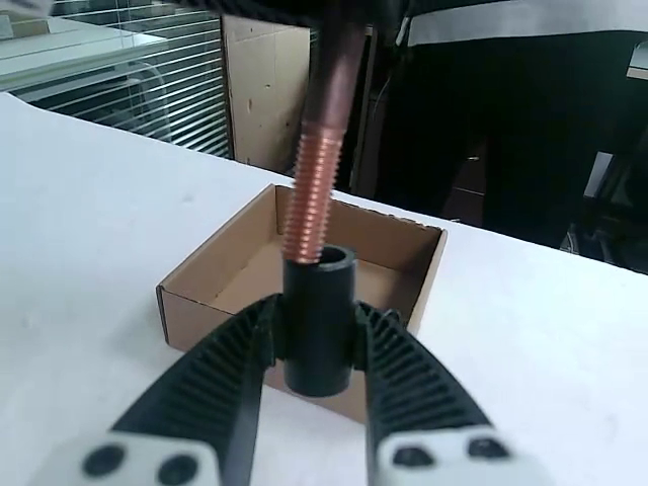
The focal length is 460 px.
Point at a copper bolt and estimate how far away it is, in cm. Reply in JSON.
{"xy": [331, 90], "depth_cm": 11.0}
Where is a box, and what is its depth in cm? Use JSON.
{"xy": [233, 270], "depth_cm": 35.7}
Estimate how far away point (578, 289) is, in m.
0.390
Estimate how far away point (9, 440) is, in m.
0.235
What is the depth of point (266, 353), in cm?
11.9
